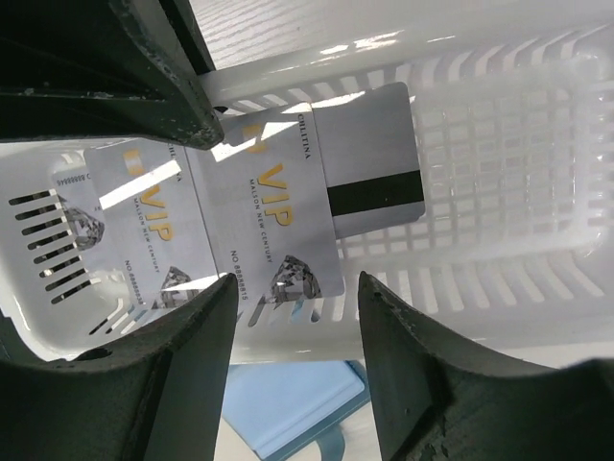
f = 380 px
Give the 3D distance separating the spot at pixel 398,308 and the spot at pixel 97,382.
About 8.1 cm
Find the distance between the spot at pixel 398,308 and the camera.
About 10.8 cm
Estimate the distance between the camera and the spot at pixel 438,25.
About 10.5 cm
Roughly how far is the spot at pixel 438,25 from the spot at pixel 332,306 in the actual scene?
About 11.3 cm
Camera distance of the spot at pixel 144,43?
About 8.1 cm
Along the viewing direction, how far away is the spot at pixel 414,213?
About 15.5 cm
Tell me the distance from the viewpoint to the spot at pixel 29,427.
About 4.0 cm
